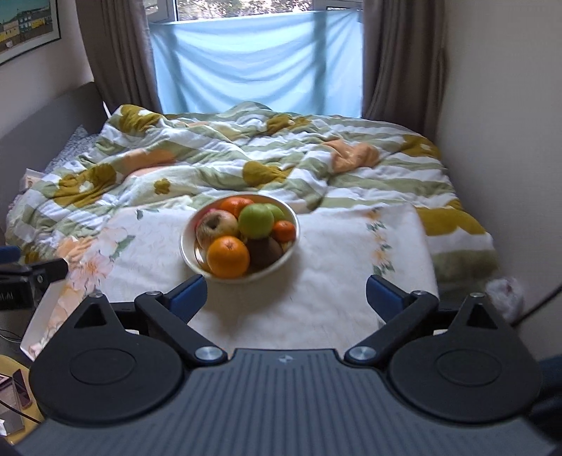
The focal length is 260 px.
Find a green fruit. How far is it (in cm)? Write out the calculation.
Position in the image: (256, 220)
Edge pixels: (238, 221), (274, 221)
Size in pixels = 274 - 238 = 36 px
True size ≈ 5.1 cm
Distance from the camera = focal length × true size / size in pixels = 260 × 5.1 / 36 = 36.8 cm
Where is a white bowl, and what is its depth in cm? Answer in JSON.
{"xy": [188, 241], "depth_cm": 40.9}
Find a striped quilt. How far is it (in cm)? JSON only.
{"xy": [149, 160], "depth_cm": 93.4}
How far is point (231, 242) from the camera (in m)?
0.34
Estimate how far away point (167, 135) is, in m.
0.95
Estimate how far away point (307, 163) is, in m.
0.84
